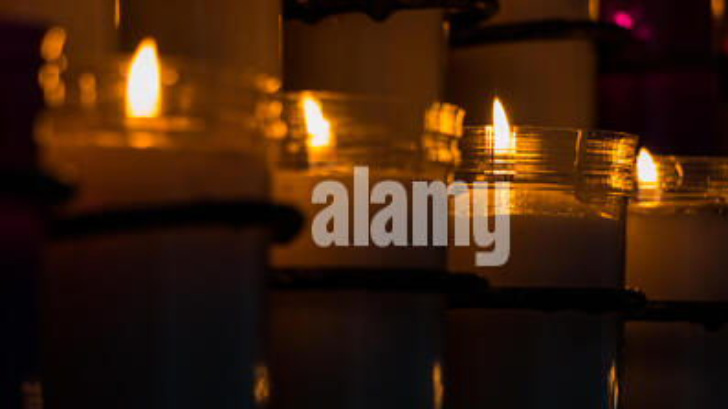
[request] What's the end-to-end length of the black metal holder at pixel (x=182, y=217)? A rough figure will do. Reply in plain English.
[reply] Measured along its longest side, the black metal holder at pixel (x=182, y=217) is about 7 centimeters.
[request] What's the depth to the lit candle at pixel (x=160, y=277)? A rough figure will do. Reply in plain English.
[reply] The lit candle at pixel (x=160, y=277) sits 74 centimeters from the camera.
[request] How much distance lies between the lit candle at pixel (x=160, y=277) and the black metal holder at pixel (x=182, y=217), point to point? A rough figure will do. Reply in plain English.
[reply] The actual distance between the lit candle at pixel (x=160, y=277) and the black metal holder at pixel (x=182, y=217) is close to 2 centimeters.
[request] Work out whether the black metal holder at pixel (x=182, y=217) or the white wax candle at pixel (x=552, y=246) is the more distant one. Reply in plain English.
[reply] When the black metal holder at pixel (x=182, y=217) and the white wax candle at pixel (x=552, y=246) are compared by camera distance, the farther is the white wax candle.
